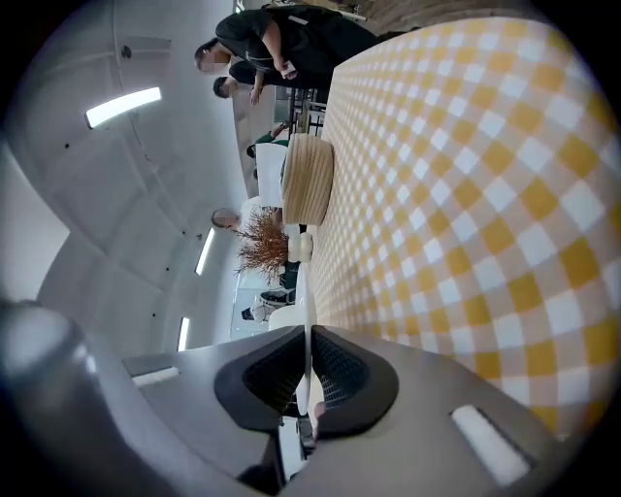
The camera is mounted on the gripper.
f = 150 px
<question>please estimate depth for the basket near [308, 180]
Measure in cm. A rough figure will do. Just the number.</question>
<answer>25</answer>
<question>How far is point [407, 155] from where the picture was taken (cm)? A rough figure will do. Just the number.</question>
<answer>7</answer>
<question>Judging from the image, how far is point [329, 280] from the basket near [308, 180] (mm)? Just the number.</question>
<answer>184</answer>
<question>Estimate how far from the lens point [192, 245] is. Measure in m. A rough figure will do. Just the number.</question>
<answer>3.29</answer>
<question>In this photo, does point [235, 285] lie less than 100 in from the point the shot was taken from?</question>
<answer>no</answer>
